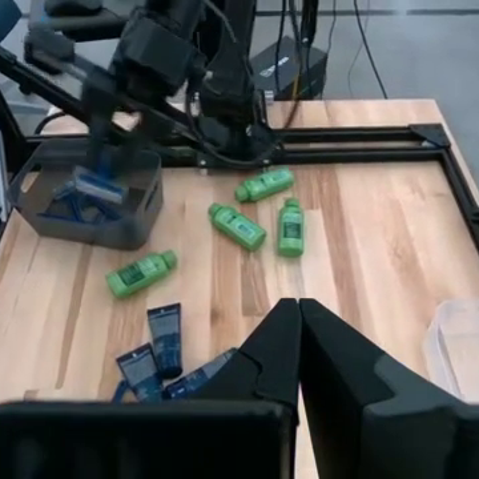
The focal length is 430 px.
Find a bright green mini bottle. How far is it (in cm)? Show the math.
Position in the image: (276, 180)
Edge pixels: (236, 196), (292, 174)
Apparent size = sqrt((292 - 236)^2 + (196 - 174)^2) = 60 px
True size: about 9.9 cm
Depth = focal length * true size / apparent size = 430 * 9.9 / 60 = 71.0 cm
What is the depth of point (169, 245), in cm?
65.3
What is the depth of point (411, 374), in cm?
6.7
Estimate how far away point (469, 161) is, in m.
2.102
